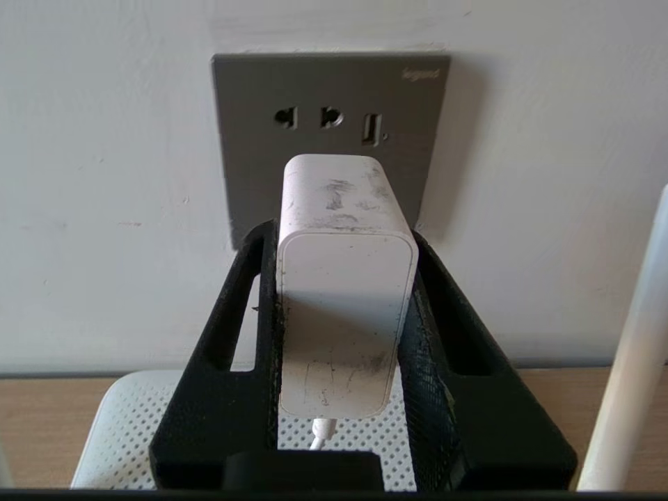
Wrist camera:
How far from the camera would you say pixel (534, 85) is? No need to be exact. 192 mm
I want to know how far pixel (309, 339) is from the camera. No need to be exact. 101 mm
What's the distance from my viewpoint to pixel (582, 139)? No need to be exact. 210 mm
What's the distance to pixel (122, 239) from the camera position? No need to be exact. 214 mm
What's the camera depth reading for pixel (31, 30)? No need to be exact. 158 mm
